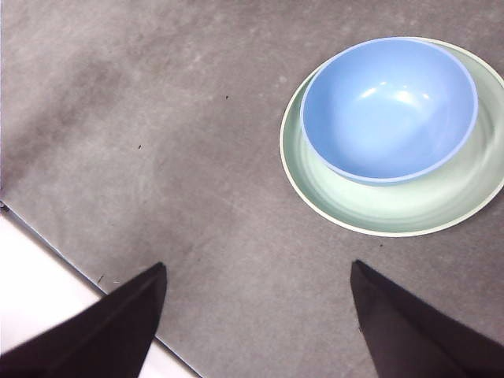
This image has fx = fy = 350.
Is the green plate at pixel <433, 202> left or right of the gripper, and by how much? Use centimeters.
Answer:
right by 15.0 centimeters
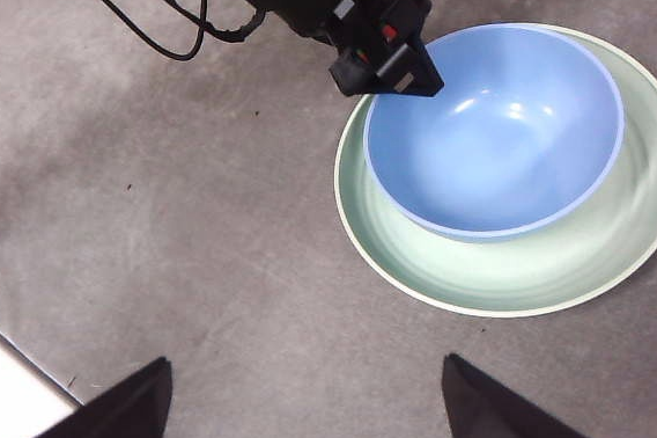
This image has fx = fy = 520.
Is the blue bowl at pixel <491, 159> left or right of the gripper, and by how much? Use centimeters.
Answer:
right by 12.2 centimeters
